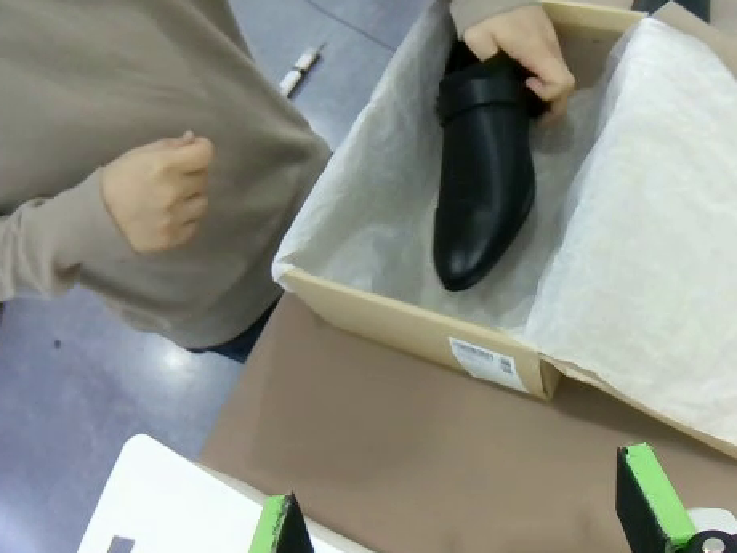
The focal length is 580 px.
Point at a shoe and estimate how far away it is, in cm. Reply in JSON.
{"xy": [486, 103], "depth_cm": 46.8}
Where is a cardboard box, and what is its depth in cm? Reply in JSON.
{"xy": [454, 343], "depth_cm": 41.2}
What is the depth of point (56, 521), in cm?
162.3
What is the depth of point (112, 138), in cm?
45.6
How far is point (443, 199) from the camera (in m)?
0.483
